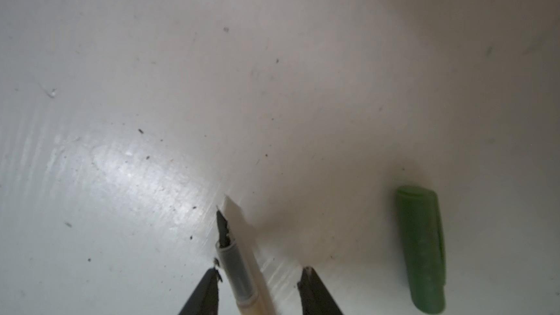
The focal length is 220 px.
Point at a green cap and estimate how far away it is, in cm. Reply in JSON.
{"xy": [417, 200], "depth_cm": 8.7}
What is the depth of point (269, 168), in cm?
9.2
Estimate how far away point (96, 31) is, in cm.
7.6
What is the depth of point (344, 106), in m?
0.09
